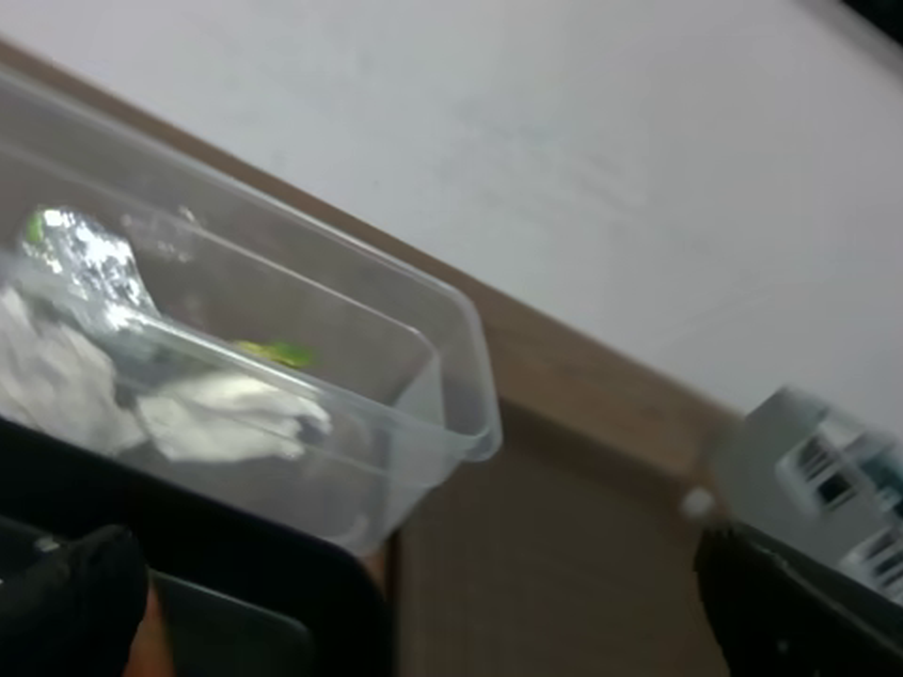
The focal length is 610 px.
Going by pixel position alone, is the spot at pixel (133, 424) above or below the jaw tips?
Above
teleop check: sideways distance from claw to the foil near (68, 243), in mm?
Left: 173mm
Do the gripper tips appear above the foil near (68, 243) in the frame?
No
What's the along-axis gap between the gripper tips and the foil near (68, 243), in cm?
21.9cm
